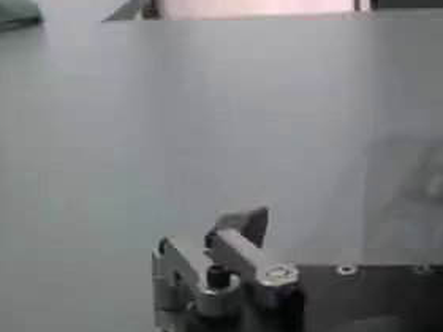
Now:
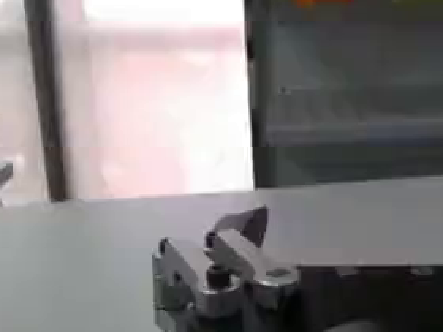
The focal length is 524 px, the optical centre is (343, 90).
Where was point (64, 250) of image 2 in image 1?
[248, 53]
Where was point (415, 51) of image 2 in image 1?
out of view
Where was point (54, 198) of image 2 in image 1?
hidden
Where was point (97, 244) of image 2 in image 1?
[279, 49]
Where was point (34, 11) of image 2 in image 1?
out of view
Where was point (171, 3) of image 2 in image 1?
out of view
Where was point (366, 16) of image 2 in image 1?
out of view
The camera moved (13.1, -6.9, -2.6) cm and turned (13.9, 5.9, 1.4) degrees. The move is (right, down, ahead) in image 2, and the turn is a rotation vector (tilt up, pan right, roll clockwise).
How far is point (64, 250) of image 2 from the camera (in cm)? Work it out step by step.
In image 1: (248, 53)
Lens distortion: small
Corrected for the turn = (248, 53) rotated by (-13.9, -5.9, -1.4) degrees = (190, 185)
Shift in x = 190 − 64 = 126 px
Pixels from centre = 190 − 343 = -153 px
Depth = (focal length × move right − pixels from centre × move ahead) ÷ shift = (524 × 13.1 − (-153) × (-2.6)) ÷ 126 = (6864.4 − 397.8) ÷ 126 = 6466.6 ÷ 126 = 51.3 cm
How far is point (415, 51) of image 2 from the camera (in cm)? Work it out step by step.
In image 1: out of view, so can't triangulate
Estimated depth ≈ 158.9 cm
